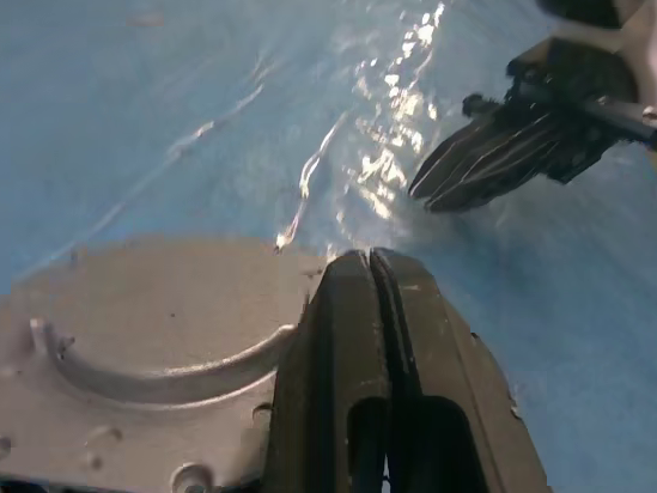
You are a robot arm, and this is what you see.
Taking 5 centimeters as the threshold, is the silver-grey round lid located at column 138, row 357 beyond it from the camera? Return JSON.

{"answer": true}

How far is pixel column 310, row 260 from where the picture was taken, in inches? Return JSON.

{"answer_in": 4.9}

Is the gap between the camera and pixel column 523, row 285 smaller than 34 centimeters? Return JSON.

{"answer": true}

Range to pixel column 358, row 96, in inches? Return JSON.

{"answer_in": 12.3}

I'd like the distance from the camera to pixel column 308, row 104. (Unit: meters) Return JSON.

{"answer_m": 0.291}

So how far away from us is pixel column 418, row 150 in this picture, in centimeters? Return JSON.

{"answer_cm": 28.3}

